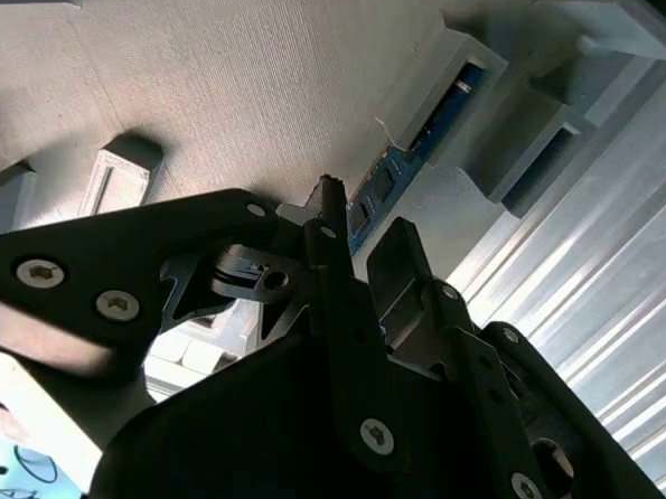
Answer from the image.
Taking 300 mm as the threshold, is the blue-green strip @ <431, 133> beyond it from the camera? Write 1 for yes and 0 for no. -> 0
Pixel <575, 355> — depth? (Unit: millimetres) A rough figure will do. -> 219 mm
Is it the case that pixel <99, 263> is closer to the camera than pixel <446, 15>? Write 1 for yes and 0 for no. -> 1
